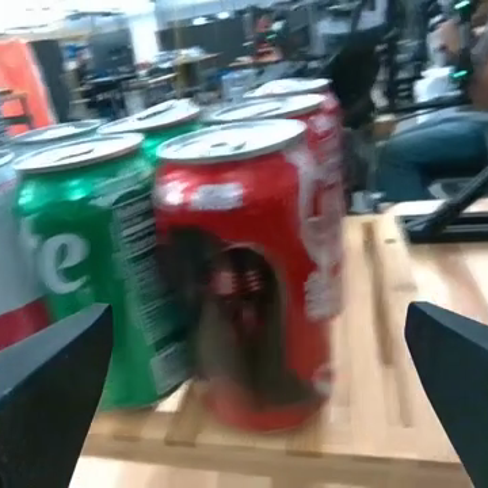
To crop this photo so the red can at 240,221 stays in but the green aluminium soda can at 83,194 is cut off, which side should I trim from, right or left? left
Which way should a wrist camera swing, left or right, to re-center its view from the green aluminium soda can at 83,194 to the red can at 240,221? right
